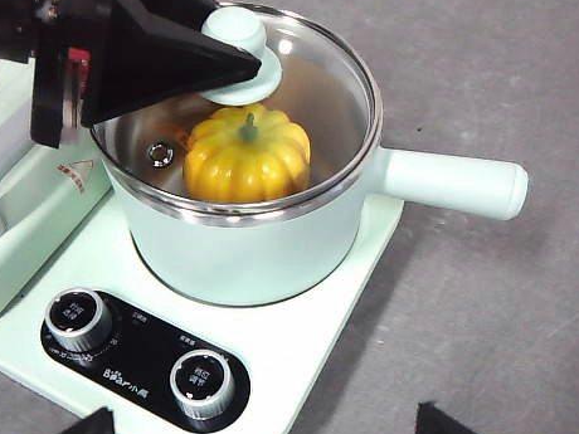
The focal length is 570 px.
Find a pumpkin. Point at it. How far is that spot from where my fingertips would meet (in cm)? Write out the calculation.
Where the fingertips would meet: at (267, 425), depth: about 12.3 cm
Pumpkin: at (243, 156), depth: about 33.9 cm
Forward = object depth - fingertip depth = 33.9 - 12.3 = 21.6 cm
Right of the fingertips: about -1.3 cm
Down from the fingertips: about -10.9 cm
Total distance = sqrt(forward^2 + right^2 + down^2) = sqrt(21.6^2 + (-1.3)^2 + (-10.9)^2) = 24.2 cm
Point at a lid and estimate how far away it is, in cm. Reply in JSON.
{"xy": [335, 71], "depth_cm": 32.3}
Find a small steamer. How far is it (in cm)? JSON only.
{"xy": [253, 247], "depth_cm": 29.2}
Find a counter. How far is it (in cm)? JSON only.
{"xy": [555, 342], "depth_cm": 38.2}
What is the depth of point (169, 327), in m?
0.34
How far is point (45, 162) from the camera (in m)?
0.35
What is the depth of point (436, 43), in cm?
54.5
